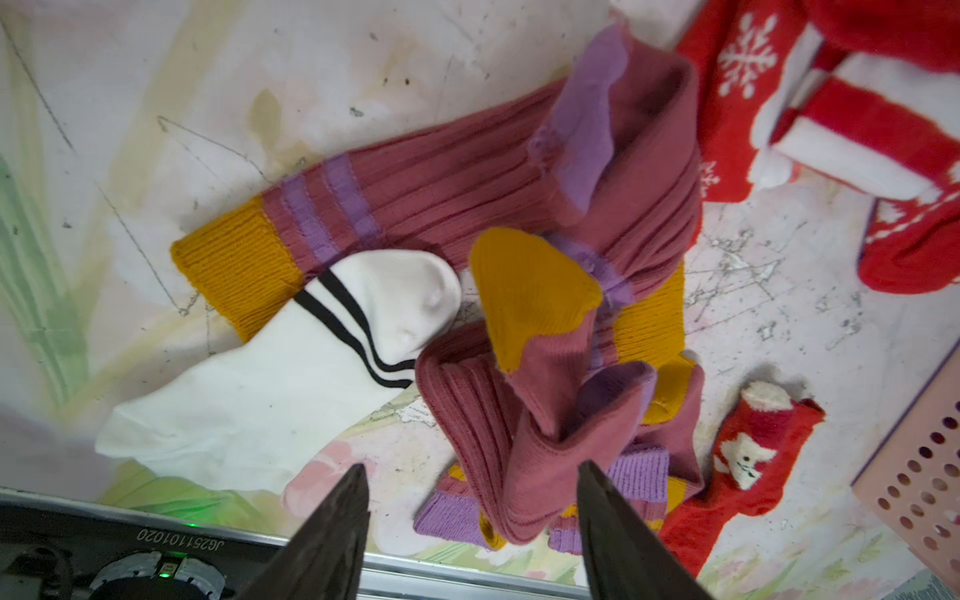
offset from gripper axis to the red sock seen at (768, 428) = right 19.7 cm, down 8.9 cm
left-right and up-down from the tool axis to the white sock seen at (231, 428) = left 12.7 cm, down 5.1 cm
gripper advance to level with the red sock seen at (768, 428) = 9.9 cm
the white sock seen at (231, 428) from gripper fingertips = 15.1 cm
